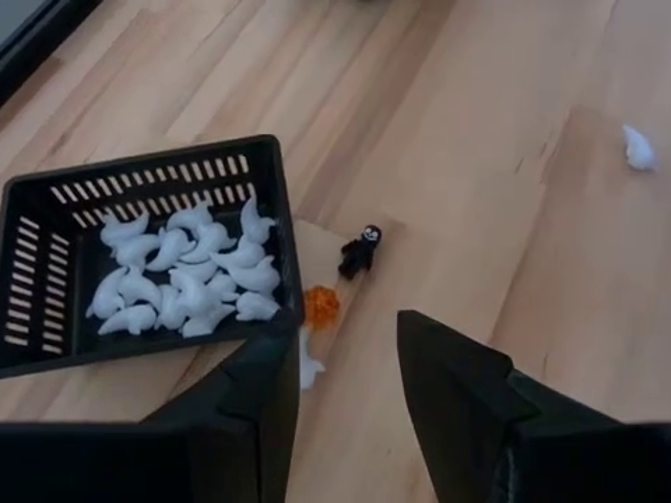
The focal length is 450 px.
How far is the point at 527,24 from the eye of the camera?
1.174 feet

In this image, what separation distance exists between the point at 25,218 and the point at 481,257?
266 millimetres

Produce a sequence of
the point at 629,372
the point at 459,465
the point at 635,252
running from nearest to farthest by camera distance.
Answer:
the point at 459,465 → the point at 629,372 → the point at 635,252

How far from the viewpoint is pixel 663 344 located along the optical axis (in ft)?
0.84

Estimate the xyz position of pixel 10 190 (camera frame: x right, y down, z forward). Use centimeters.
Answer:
(-17.8, -3.3, 23.9)

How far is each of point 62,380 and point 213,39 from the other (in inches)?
10.69

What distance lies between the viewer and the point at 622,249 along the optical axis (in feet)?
0.92

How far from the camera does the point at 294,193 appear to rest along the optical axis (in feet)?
0.98

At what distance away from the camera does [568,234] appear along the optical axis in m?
0.28

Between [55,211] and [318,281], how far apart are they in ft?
0.54

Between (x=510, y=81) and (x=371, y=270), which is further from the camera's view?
(x=510, y=81)

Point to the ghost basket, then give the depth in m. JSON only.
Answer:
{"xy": [32, 280], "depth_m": 0.241}

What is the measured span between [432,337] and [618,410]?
0.21 meters

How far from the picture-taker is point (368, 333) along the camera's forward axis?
0.26m

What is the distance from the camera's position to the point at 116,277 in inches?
10.35

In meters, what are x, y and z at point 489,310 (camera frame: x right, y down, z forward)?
(0.089, 0.034, 0.265)

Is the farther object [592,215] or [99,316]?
[592,215]

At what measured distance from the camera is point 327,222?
0.29m
